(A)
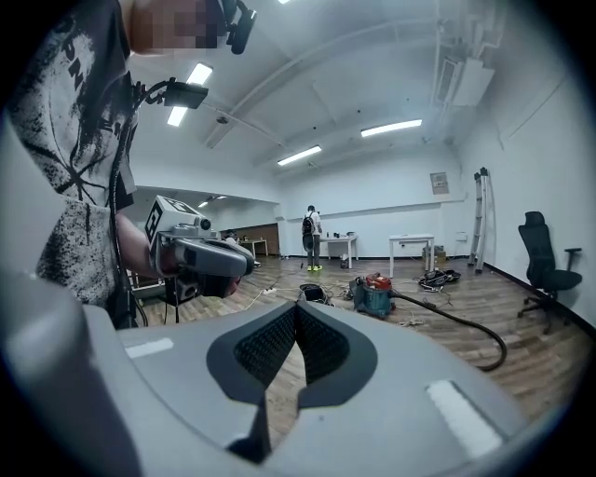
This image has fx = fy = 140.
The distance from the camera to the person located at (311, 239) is 360 cm.
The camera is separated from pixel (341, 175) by 403 cm.
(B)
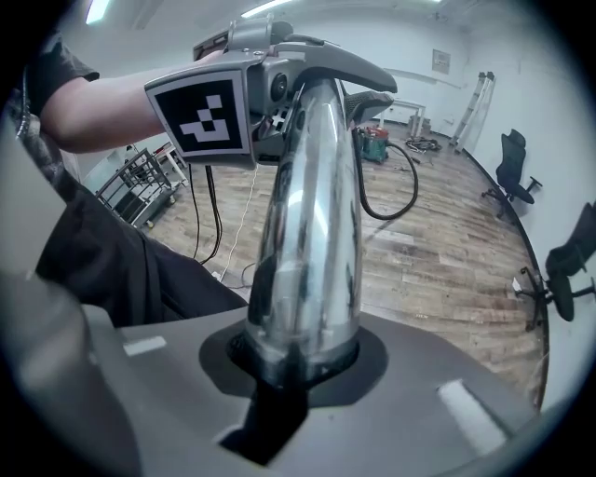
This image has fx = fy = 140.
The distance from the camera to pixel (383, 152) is 153 cm.
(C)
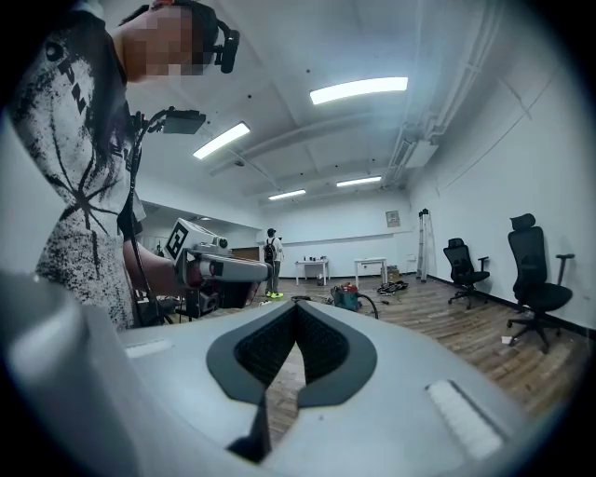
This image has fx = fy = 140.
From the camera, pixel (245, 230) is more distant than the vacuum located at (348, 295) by 401 cm.
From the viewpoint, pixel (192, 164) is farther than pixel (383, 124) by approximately 94 cm.
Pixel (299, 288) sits 407 cm from the camera.
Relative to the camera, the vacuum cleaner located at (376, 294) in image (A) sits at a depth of 135 cm.
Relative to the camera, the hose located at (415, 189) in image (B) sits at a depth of 123 cm.
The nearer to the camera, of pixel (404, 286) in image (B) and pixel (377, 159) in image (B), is pixel (404, 286) in image (B).
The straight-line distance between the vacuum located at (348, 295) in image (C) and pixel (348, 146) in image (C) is 328 cm.
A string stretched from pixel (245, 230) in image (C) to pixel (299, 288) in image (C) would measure 371 cm.
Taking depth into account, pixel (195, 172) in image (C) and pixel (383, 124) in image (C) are 455 cm apart.
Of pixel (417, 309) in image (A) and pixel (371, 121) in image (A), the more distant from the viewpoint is pixel (371, 121) in image (A).
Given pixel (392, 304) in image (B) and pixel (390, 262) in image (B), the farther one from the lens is pixel (390, 262) in image (B).
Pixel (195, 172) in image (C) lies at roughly 312 cm from the camera.
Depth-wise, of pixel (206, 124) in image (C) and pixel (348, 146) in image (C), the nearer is pixel (206, 124) in image (C).
